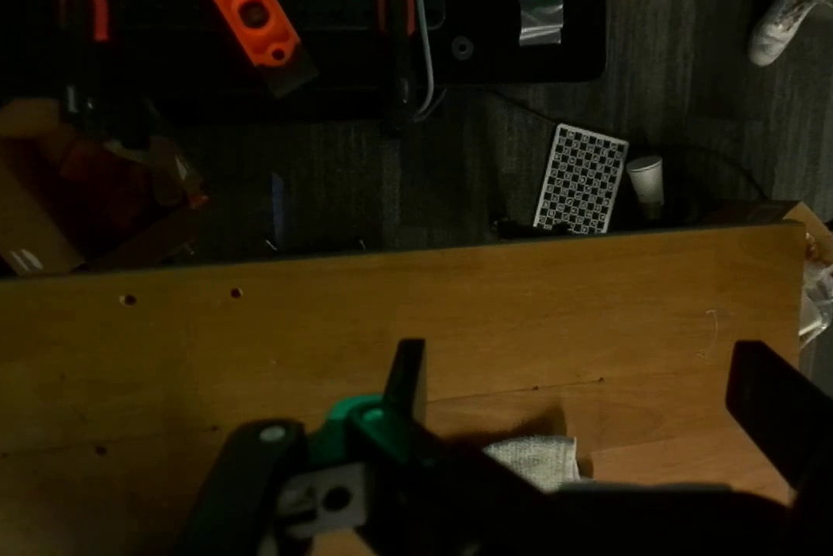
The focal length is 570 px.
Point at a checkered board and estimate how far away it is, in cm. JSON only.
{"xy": [588, 155], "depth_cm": 142.0}
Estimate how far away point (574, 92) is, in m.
1.397
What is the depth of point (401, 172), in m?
1.329
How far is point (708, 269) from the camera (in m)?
0.564
